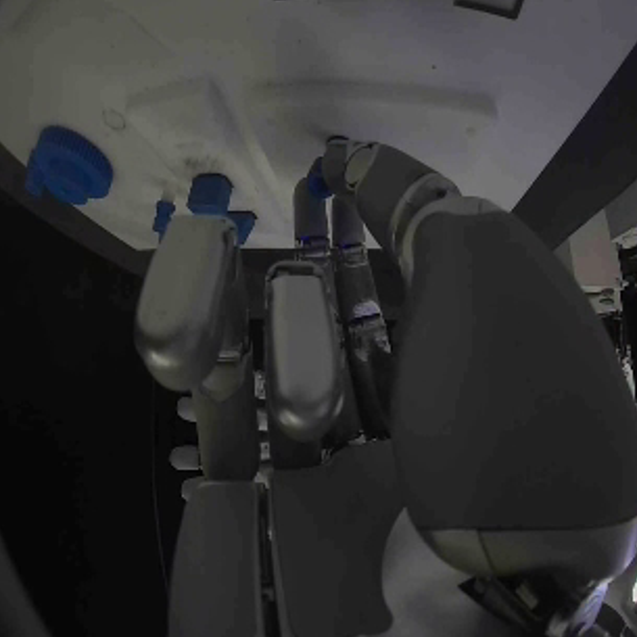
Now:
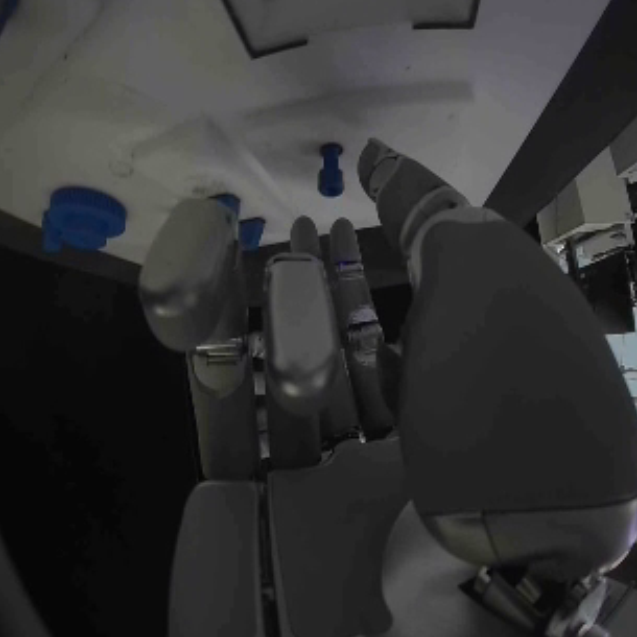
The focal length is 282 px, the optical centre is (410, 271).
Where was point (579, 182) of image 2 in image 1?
[573, 243]
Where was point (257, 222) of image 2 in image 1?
[249, 216]
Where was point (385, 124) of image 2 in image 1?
[400, 125]
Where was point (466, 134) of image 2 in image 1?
[482, 157]
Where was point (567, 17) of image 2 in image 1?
[599, 44]
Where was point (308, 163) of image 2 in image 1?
[311, 154]
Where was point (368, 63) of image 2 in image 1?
[393, 52]
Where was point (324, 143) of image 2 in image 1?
[332, 134]
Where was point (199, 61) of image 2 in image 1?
[215, 7]
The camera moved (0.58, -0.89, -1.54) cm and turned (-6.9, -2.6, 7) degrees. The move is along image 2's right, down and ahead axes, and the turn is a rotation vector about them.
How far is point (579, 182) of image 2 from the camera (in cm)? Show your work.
Same point in image 1: (573, 243)
Lens distortion: too large to triangulate
Depth by eye ~ 121.6 cm
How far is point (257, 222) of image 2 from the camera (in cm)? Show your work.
Same point in image 1: (249, 216)
Lens distortion: too large to triangulate
Depth by eye ~ 18.8 cm
